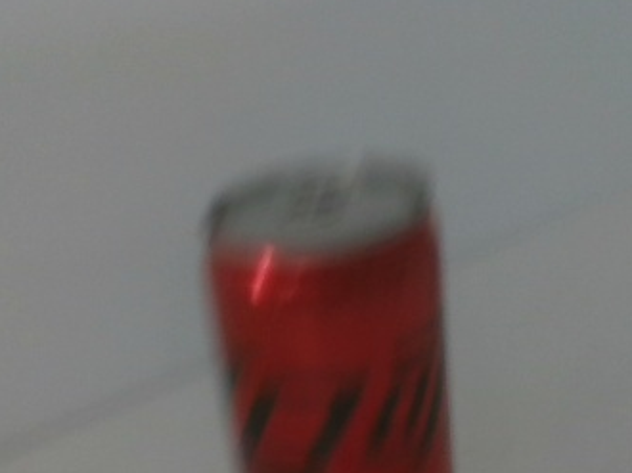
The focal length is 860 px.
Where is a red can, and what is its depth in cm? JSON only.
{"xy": [345, 383], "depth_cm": 19.8}
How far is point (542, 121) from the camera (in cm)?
58.6
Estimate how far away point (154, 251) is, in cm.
43.8
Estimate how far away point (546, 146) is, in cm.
59.6
